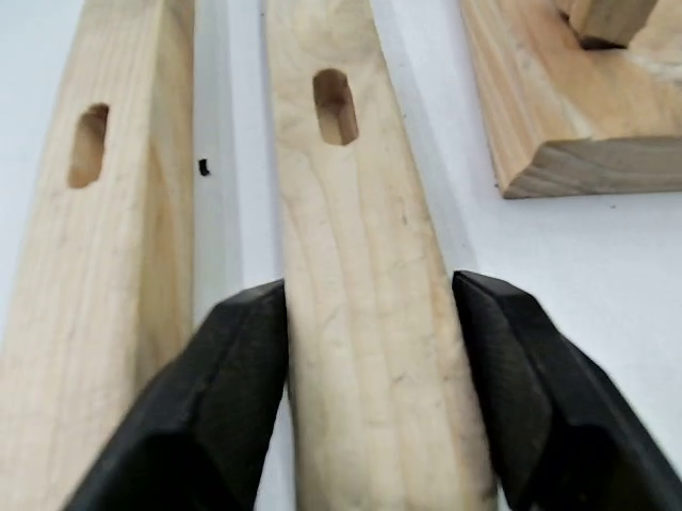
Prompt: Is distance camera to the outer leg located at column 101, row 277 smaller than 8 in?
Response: Yes

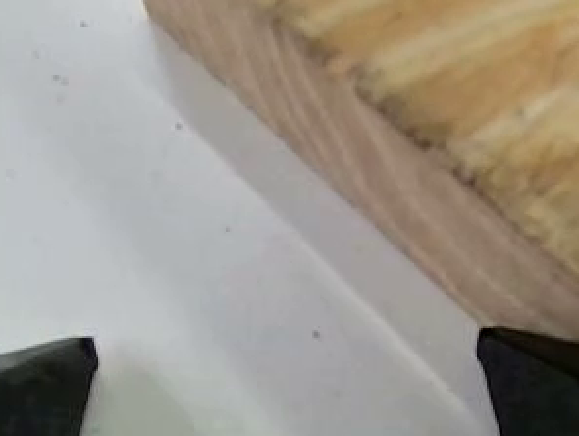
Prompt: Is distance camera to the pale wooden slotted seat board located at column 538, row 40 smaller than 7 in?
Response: Yes

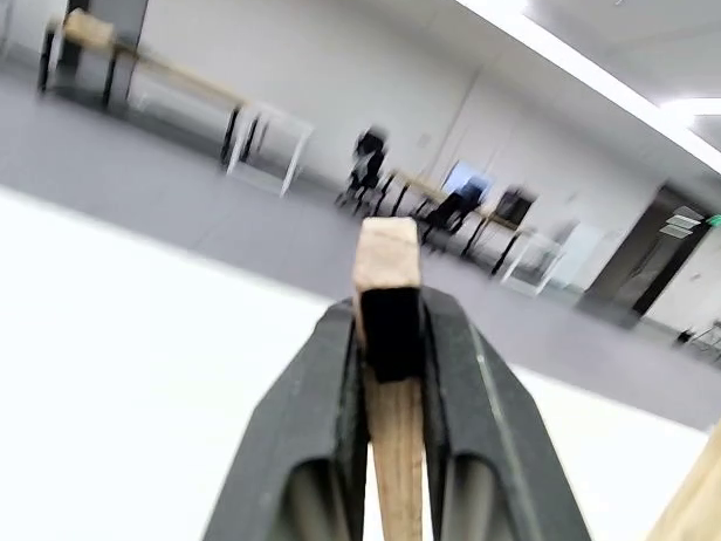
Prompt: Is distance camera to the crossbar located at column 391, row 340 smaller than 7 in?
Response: Yes

